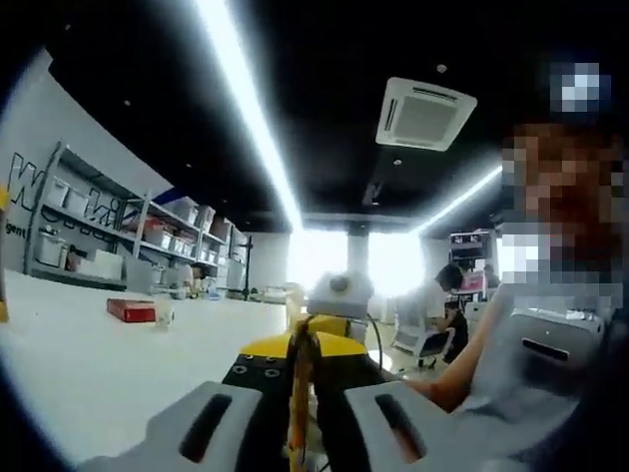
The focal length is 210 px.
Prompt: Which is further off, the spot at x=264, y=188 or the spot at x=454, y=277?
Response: the spot at x=264, y=188

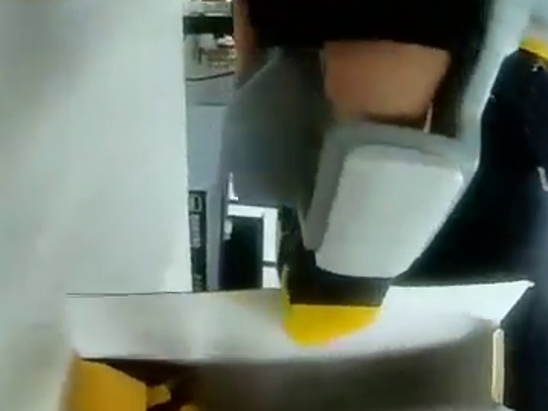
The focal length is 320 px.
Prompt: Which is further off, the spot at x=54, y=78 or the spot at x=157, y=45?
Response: the spot at x=157, y=45

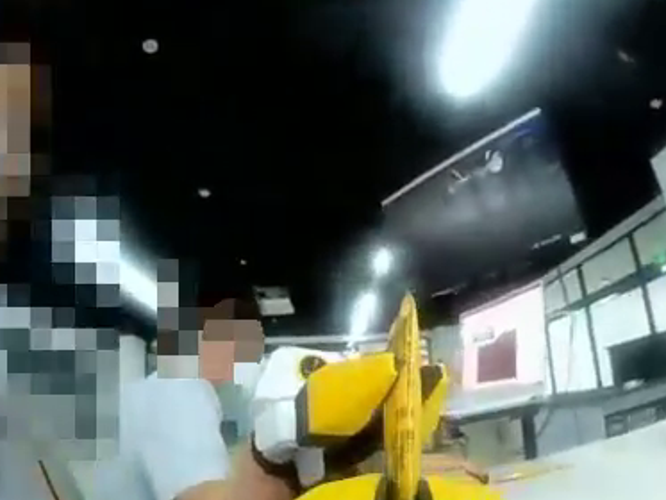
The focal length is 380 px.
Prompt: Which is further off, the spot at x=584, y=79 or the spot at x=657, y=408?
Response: the spot at x=584, y=79

